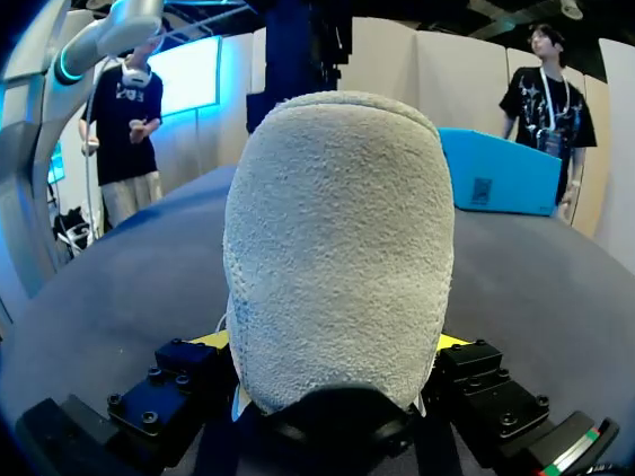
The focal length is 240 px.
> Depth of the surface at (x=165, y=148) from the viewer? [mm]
I'd estimate 1570 millimeters.
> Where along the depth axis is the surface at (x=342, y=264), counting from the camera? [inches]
The camera is 2.2 inches from the surface at (x=342, y=264).
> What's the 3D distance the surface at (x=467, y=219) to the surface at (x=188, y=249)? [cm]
Roughly 39.2 centimeters.
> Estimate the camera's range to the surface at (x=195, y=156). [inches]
67.8 inches or so.
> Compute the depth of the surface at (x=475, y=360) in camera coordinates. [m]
Looks like 0.058 meters.
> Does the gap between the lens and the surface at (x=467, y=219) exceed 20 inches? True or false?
false
